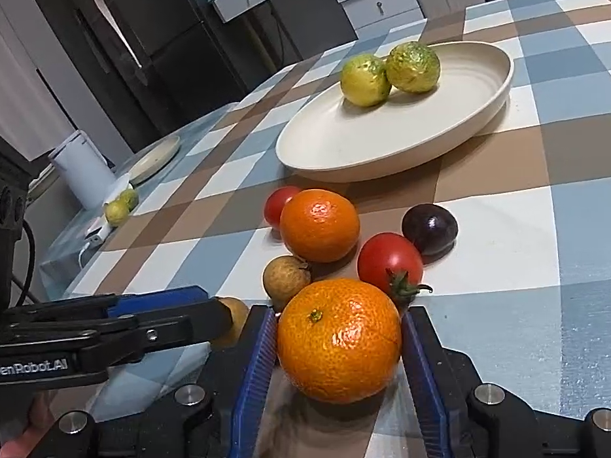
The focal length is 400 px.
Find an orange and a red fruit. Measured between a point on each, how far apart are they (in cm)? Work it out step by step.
Orange: pixel (338, 330), depth ≈ 12.2 cm
Red fruit: pixel (269, 209), depth ≈ 30.1 cm
Gap across the image ≈ 6.7 cm
Depth gap = 30.1 - 12.2 = 17.9 cm
Total distance = √(gap across the image² + depth gap²) = √(6.7² + 17.9²) = 19.1 cm
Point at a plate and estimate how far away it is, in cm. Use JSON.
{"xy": [335, 139], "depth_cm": 39.7}
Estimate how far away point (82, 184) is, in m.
1.244
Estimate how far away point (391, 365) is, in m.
0.126
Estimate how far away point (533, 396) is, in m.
0.135
